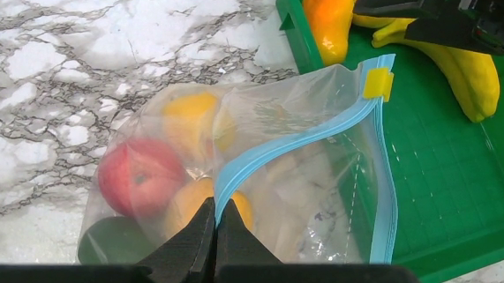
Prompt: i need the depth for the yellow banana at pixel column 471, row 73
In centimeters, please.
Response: It's roughly 38.8 centimeters from the lens.

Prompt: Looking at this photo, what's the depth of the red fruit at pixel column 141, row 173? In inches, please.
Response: Roughly 11.0 inches from the viewpoint.

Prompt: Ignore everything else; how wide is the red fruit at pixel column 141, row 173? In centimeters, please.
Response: About 7.0 centimeters across.

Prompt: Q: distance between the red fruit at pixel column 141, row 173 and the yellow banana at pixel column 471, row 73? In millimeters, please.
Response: Roughly 376 millimeters.

